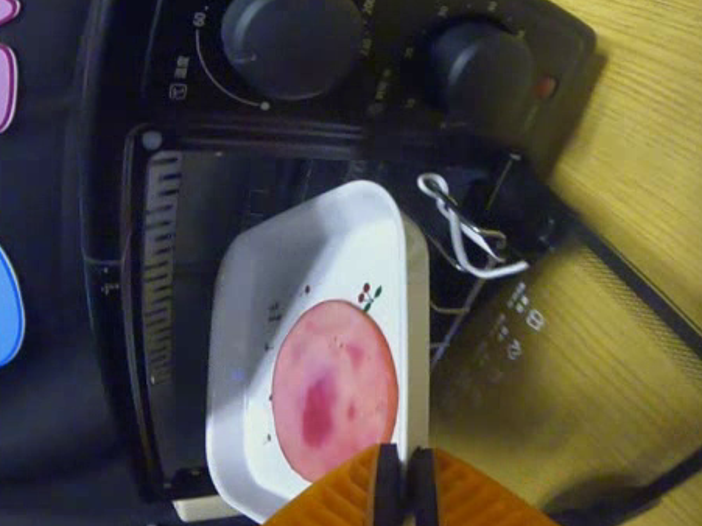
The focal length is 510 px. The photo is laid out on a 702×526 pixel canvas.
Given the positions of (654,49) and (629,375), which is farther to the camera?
(629,375)

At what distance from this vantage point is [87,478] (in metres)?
0.787

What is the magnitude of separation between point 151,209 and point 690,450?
241 millimetres

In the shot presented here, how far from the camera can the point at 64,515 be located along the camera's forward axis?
0.730m

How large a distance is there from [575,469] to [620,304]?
0.112 m

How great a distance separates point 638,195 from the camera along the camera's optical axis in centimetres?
19.5

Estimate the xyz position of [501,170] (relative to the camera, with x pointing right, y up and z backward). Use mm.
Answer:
(64, 45, -207)

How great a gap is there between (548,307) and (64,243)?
0.609 meters

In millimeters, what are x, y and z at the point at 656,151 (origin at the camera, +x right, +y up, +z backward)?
(128, 54, -184)

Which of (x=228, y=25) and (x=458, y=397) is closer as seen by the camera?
(x=228, y=25)

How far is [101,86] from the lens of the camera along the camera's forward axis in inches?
4.34

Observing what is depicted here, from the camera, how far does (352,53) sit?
0.415 feet

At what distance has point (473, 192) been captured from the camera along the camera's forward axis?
8.57 inches

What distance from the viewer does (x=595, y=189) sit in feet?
0.707

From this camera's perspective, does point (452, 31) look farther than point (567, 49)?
No

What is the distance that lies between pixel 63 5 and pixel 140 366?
0.519 m

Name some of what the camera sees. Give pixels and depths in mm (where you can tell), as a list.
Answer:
- white string [463, 231]
- black toaster oven [338, 36]: 121 mm
- white square plate [322, 254]

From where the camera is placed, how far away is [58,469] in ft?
2.495
